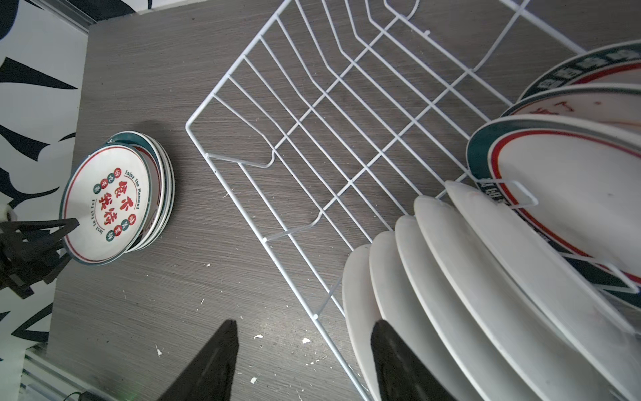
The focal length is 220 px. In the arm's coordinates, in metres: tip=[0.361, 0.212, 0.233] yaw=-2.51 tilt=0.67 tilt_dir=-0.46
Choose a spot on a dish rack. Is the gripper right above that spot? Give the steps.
Dish rack: pixel (330, 38)
Going straight down, the gripper lands at: (349, 282)
Gap right in the image ≈ -0.043 m
Gap up in the image ≈ 0.304 m
Image right, in the arm's axes = (cos(yaw), sin(yaw)) = (cos(-2.51), sin(-2.51)) = (-0.807, -0.590)
Image up, in the arm's axes = (-sin(yaw), cos(yaw)) = (0.590, -0.807)
Move = gap right × image right + gap up × image up = -0.043 × (-0.807, -0.590) + 0.304 × (0.590, -0.807) = (0.214, -0.220) m
New position = tip + move = (0.361, 0.212) + (0.214, -0.220) = (0.575, -0.008) m
Distance to move = √(0.214² + (-0.220)²) = 0.307 m
Lined up (within 0.02 m)? 0.307 ≥ 0.02, so no
